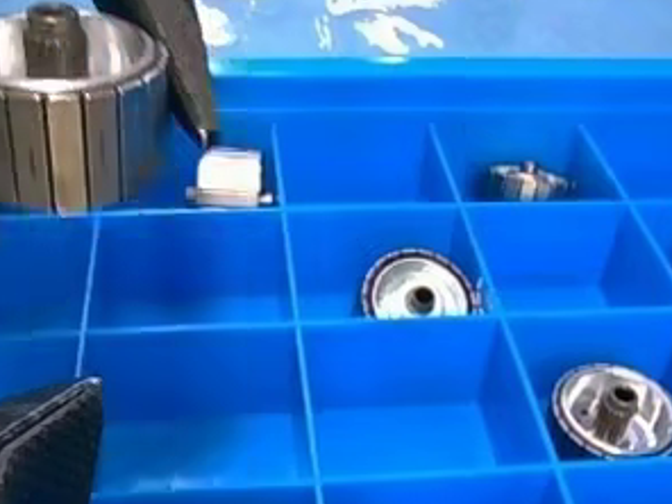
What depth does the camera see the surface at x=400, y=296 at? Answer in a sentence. Its depth is about 246 millimeters.
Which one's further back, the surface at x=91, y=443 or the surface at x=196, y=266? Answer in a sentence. The more distant is the surface at x=196, y=266.
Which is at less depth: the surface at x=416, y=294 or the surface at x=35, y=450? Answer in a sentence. The surface at x=35, y=450 is nearer the lens.
